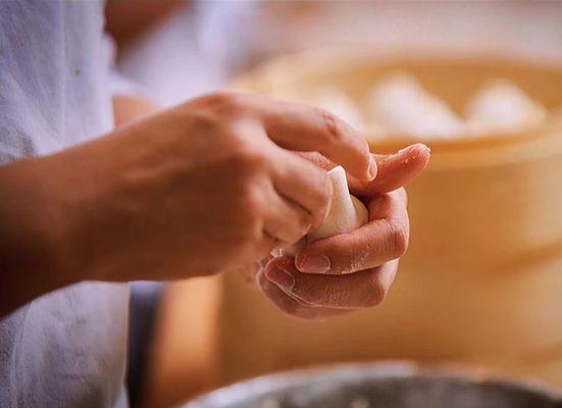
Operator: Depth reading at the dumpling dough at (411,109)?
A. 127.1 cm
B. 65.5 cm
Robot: B
